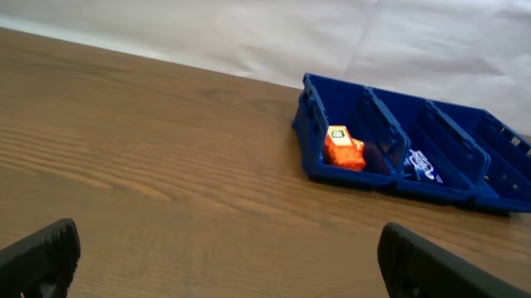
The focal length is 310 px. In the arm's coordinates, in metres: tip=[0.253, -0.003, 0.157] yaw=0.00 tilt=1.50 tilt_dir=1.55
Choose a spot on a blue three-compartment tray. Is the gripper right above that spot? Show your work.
Blue three-compartment tray: pixel (476, 152)
Spot straight below the gripper: below the picture
Gap right in the picture ≈ 0.310 m
Gap up in the picture ≈ 0.254 m
Picture right, in the arm's axes = (cos(yaw), sin(yaw)) = (cos(0.00), sin(0.00)) = (1.000, 0.000)
Picture up, in the arm's axes = (-sin(yaw), cos(yaw)) = (0.000, 1.000)
Move = gap right × picture right + gap up × picture up = 0.310 × (1.000, 0.000) + 0.254 × (0.000, 1.000) = (0.310, 0.254) m
Target = tip + move = (0.253, -0.003) + (0.310, 0.254) = (0.563, 0.251) m
Length of the move = √(0.310² + 0.254²) = 0.401 m
Lined up (within 0.02 m)? 0.401 ≥ 0.02, so no
